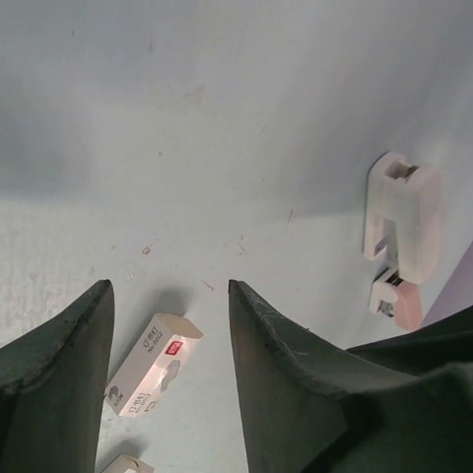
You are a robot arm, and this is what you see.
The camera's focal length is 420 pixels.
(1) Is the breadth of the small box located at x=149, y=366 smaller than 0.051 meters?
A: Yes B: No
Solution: A
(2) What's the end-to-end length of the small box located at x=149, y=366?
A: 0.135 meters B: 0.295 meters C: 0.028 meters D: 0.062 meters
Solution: D
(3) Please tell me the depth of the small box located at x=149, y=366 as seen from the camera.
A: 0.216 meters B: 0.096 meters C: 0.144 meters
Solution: A
